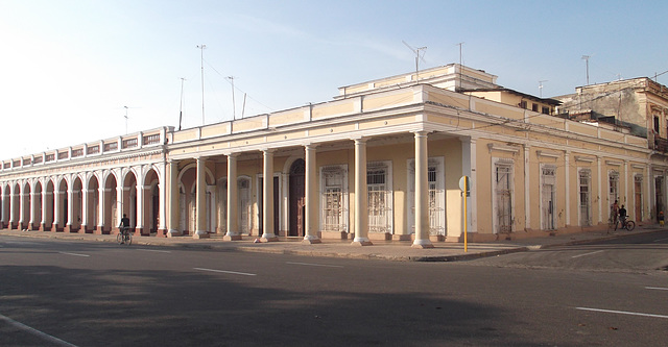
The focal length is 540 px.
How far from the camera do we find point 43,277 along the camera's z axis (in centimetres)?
1193

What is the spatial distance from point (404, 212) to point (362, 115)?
5.08 meters

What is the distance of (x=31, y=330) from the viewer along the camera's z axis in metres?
6.83

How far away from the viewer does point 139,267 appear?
45.4 feet

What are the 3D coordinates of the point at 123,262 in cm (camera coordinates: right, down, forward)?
(-599, 253, 1540)

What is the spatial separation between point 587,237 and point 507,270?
12.7 m

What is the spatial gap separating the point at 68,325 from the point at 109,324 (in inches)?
21.6

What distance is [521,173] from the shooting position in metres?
23.3

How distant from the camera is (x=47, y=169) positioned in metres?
44.5

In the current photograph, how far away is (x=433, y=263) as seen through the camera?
15859 mm

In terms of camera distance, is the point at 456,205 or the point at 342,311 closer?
the point at 342,311

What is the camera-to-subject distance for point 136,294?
30.6ft

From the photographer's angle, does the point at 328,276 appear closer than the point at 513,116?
Yes

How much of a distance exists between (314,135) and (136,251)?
841cm

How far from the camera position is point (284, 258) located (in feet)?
55.4

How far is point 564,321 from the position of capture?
264 inches

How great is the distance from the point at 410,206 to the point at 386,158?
2.48m

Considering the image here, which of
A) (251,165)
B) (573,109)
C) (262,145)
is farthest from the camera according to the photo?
(573,109)

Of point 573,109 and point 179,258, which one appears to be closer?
point 179,258

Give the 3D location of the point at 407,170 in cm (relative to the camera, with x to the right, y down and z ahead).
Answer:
(315, -13, 2312)

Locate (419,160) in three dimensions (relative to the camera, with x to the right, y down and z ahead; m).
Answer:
(3.02, -0.45, 19.20)

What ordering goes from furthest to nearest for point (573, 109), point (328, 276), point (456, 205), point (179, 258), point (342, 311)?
point (573, 109), point (456, 205), point (179, 258), point (328, 276), point (342, 311)

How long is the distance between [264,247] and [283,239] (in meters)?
5.09
